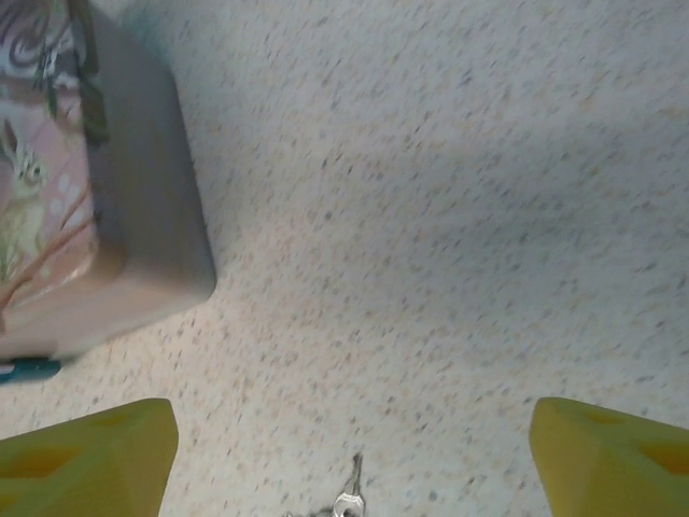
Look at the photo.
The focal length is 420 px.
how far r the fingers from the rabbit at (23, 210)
I estimate 0.179 m.
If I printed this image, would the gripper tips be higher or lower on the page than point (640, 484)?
In the image, the gripper tips appear higher than point (640, 484).
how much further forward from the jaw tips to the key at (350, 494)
Around 0.060 m forward.
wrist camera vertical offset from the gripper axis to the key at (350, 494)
Estimate: 0.112 m down.
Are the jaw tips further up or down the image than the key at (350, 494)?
In the image, the jaw tips appear further up.
